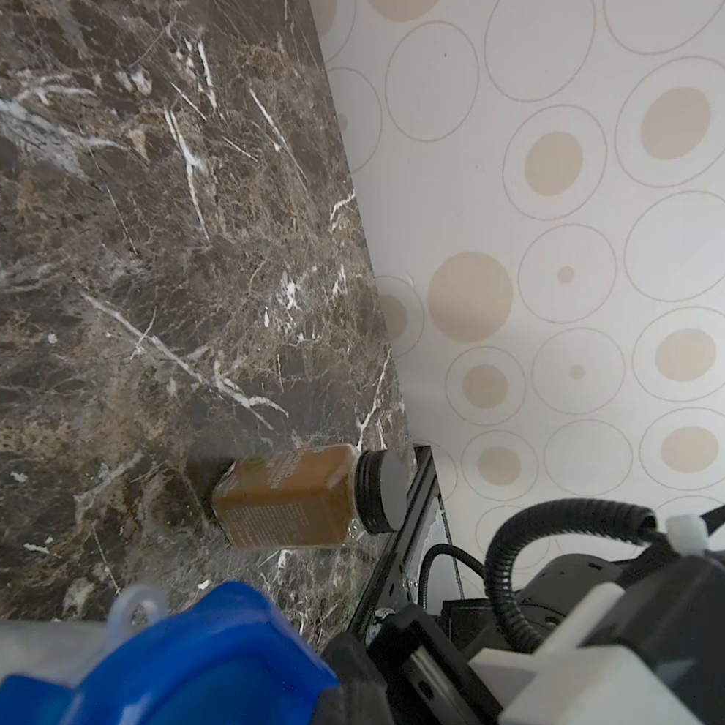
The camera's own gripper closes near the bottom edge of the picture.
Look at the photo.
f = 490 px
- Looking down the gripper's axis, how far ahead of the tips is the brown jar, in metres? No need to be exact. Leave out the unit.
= 0.16
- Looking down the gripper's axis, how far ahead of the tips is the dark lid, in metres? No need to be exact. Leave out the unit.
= 0.15
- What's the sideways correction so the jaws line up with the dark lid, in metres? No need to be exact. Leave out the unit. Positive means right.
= 0.02
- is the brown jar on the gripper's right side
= no
